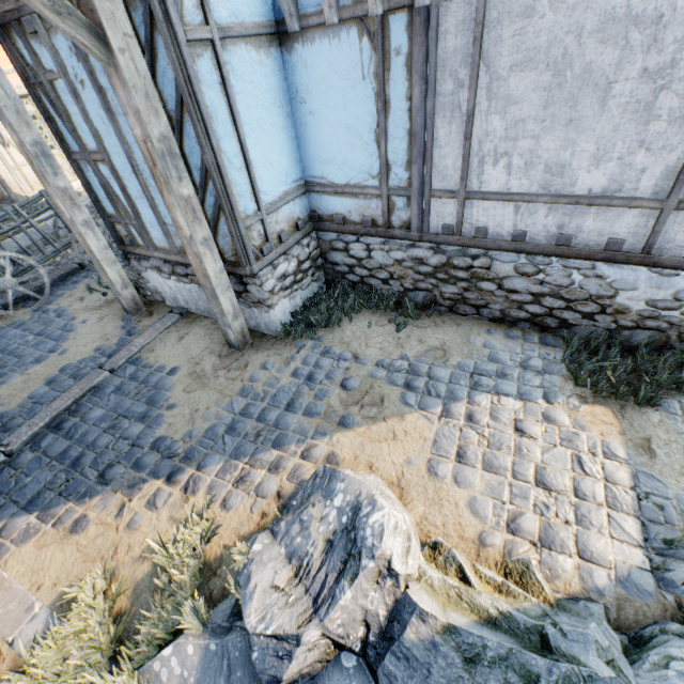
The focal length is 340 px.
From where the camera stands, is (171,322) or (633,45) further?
(171,322)

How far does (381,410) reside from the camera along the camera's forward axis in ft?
12.9

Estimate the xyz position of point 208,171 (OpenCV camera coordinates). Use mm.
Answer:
(-1492, -1912, 3836)

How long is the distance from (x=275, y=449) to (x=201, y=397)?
140 cm

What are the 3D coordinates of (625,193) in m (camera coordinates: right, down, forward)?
(2.87, -1.50, 3.46)

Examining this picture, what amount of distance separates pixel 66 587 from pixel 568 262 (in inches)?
233

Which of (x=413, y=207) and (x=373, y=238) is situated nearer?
(x=413, y=207)

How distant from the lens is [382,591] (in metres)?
2.15

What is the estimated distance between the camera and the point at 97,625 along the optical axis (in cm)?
252

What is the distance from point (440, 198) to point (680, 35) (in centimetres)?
224

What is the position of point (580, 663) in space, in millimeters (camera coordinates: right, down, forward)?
(1271, 1709, 1820)

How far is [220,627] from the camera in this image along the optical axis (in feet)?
7.63

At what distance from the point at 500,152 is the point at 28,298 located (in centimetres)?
915

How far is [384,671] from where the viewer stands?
1949 mm

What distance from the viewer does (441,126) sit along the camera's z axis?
3.87 metres

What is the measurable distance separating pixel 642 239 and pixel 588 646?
3.74 meters

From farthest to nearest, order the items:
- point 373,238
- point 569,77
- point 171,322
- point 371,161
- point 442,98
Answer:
point 171,322 > point 373,238 > point 371,161 > point 442,98 > point 569,77

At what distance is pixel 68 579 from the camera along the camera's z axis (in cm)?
297

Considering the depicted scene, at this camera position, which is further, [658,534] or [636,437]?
[636,437]

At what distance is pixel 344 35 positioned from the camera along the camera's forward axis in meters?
3.78

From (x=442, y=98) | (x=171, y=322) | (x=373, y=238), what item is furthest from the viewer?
(x=171, y=322)

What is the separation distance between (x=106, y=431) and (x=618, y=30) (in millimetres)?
6503

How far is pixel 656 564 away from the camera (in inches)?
101
